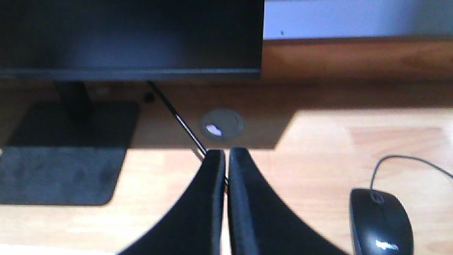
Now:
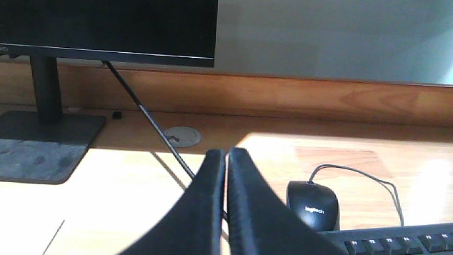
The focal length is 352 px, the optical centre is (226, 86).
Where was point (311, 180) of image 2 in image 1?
[373, 182]
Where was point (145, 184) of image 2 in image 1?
hidden
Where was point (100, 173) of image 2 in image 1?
[144, 188]
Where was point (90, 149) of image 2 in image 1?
[127, 152]
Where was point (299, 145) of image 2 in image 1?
[355, 126]
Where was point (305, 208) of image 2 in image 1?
[376, 242]
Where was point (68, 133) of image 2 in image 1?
[102, 131]
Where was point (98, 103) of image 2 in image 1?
[126, 84]
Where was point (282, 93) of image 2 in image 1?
[333, 59]
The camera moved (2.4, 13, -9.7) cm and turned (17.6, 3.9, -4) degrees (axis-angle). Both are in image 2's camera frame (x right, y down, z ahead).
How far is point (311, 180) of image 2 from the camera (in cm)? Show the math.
In image 1: (373, 182)
Lens distortion: small
Without the rotation = (373, 182) rotated by (-17.6, -3.9, 4) degrees = (353, 320)
Disparity in y = 320 - 180 = 140 px
Pixels from centre = 320 - 86 = 234 px
Depth = (focal length · move down - pixels from centre · move ahead) / disparity = (352 · 13 - 234 · (-9.7)) / 140 = (4576 - (-2269.8)) / 140 = 6845.8 / 140 = 48.9 cm
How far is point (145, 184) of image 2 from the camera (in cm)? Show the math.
In image 1: hidden, so can't triangulate
Estimated depth ≈ 45.5 cm
